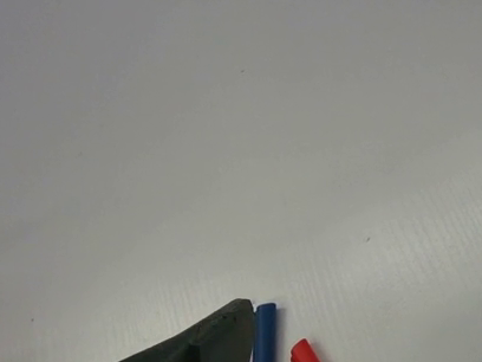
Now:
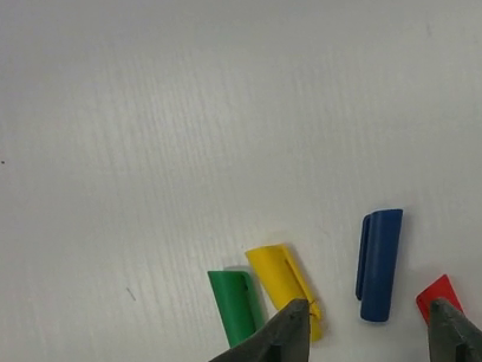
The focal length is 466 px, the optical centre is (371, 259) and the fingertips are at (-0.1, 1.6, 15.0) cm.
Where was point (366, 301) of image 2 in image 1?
[257, 361]
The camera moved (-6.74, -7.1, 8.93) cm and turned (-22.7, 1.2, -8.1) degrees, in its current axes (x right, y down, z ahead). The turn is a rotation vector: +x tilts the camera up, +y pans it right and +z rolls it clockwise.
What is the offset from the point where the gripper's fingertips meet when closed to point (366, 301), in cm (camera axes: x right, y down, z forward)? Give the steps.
Match in image 1: (257, 361)
Lens distortion: small
Without the rotation = (257, 361) rotated by (22.7, -1.2, 8.1) degrees = (246, 156)
Shift in y = 156 − 301 = -145 px
Pixels from centre = 156 − 259 = -103 px
Depth = (focal length × move down − pixels from centre × move ahead) / shift = (466 × (-7.1) − (-103) × 8.93) / (-145) = (-3308.6 − (-919.79)) / (-145) = -2388.81 / (-145) = 16.5 cm
Right of the camera = (x − centre x) × depth / focal length = (366 − 371) × 16.5 / 466 = -0.2 cm
Down from the camera = (y − centre y) × depth / focal length = (301 − 259) × 16.5 / 466 = 1.5 cm
From the fingertips = (right, down, depth) − fingertips = (-0.2, 1.5, 16.5) − (-0.1, 1.6, 15.0) = (-0.1, -0.1, 1.5) cm
Would closing now pinch that exact spot? maybe
